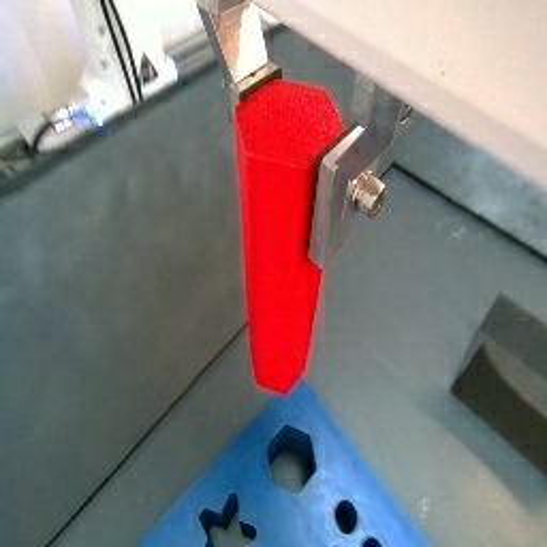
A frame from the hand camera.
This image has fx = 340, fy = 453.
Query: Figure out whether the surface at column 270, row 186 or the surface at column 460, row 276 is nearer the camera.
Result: the surface at column 270, row 186
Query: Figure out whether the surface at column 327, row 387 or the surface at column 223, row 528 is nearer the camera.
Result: the surface at column 223, row 528
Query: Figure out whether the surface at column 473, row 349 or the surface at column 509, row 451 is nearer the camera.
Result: the surface at column 509, row 451
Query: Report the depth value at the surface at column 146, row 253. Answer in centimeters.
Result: roughly 34.2 cm
